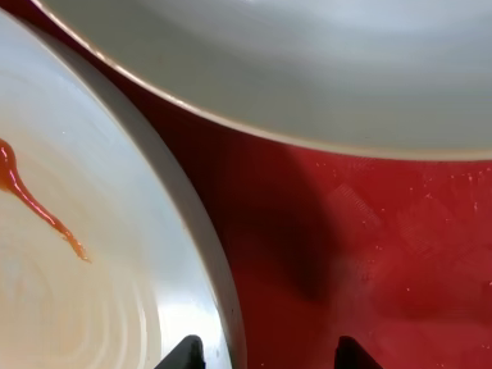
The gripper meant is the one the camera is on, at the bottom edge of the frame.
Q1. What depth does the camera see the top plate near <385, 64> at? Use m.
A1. about 0.076 m

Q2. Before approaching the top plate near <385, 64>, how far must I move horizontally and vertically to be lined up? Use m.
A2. 0.021 m to the right, 0.062 m up

